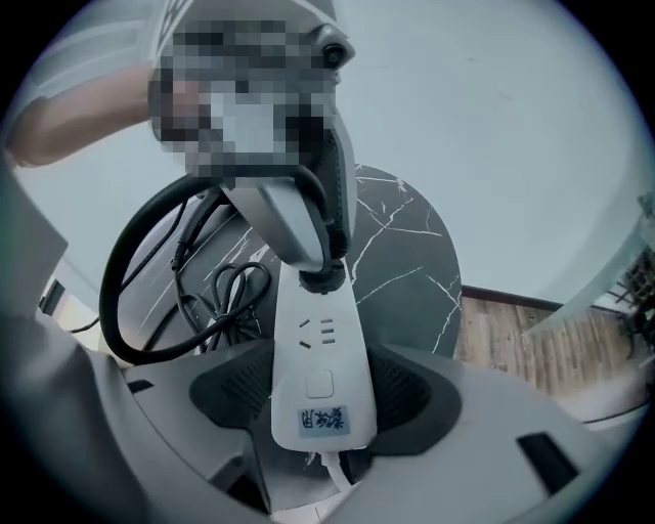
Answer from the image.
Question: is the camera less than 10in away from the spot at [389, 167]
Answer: no

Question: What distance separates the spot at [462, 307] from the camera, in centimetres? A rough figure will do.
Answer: 10cm from the camera.

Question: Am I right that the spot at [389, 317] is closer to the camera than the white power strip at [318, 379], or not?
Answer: no

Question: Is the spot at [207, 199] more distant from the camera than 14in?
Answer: no

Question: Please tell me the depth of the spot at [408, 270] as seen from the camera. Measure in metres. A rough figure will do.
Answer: 0.13m, roughly.

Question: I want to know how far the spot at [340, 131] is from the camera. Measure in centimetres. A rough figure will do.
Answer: Roughly 8cm.

